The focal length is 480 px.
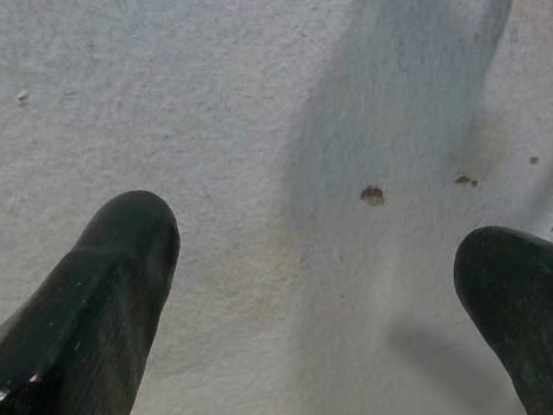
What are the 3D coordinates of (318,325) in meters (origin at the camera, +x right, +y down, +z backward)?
(0.016, 0.046, -0.185)

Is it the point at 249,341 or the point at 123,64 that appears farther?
the point at 249,341

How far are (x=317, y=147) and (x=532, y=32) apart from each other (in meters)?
0.077

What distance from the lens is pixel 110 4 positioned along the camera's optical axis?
0.125m

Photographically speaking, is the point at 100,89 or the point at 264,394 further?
the point at 264,394

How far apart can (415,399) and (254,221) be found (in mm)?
118

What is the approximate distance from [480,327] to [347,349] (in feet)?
0.339

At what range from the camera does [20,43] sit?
0.125 m

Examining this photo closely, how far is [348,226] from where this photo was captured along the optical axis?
0.551ft

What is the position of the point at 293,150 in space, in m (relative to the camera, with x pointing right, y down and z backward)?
(0.005, -0.018, -0.152)

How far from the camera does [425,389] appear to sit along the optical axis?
20.9cm

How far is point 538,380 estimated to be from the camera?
0.076 meters

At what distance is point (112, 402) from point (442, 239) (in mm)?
138

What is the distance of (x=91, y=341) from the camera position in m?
0.063

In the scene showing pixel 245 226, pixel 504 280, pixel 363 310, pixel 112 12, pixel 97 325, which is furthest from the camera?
pixel 363 310

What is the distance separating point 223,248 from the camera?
0.532 ft

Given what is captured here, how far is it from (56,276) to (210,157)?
0.270 ft

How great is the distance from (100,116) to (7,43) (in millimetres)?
28

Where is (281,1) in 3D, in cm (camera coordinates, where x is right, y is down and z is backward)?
(0.1, -5.7, -13.3)

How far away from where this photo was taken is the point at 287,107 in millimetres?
146

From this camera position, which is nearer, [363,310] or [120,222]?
[120,222]

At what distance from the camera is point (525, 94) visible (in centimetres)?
15.6

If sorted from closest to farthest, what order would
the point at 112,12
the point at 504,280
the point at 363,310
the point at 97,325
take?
the point at 97,325, the point at 504,280, the point at 112,12, the point at 363,310
